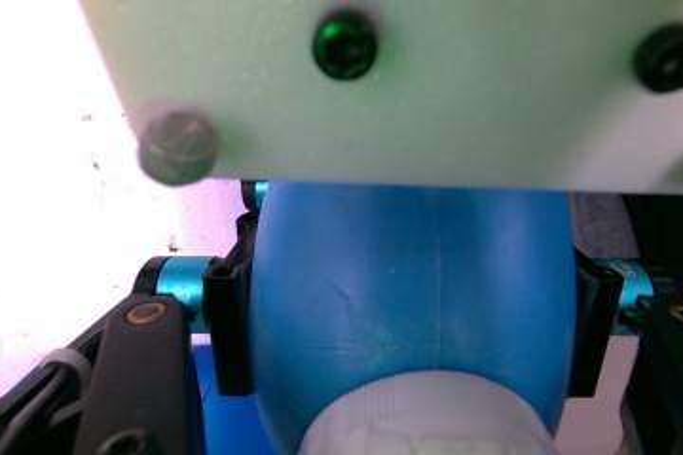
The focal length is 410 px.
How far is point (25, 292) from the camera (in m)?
0.32
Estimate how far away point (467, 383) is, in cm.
6.0
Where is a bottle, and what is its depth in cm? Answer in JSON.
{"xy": [410, 285], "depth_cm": 6.6}
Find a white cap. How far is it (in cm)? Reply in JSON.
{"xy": [429, 418], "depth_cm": 5.4}
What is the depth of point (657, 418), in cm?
6.7
